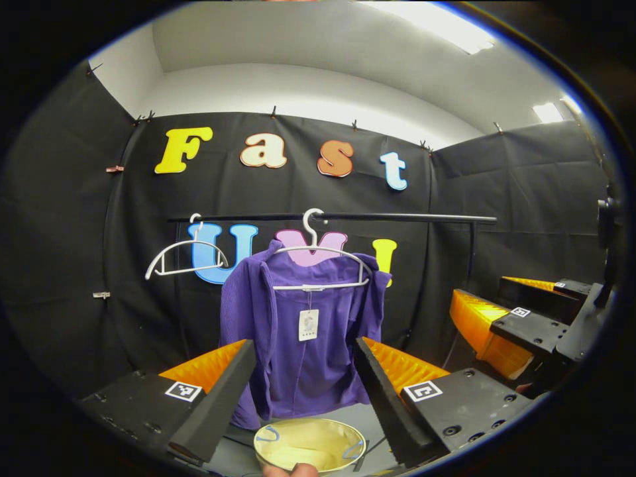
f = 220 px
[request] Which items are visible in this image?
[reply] The image shows a purple garment, white hangers, a dark rail, colourful letters, black curtains, a pale yellow container and gripper fingers.
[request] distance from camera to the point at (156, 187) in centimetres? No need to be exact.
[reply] about 78cm
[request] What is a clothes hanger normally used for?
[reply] Hanging up garments.
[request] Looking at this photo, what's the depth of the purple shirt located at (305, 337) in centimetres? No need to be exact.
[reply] about 49cm
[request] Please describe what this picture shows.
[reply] A purple garment with a tag hangs from a dark rail in front of black curtains decorated with colourful letters, with gripper fingers in the foreground.
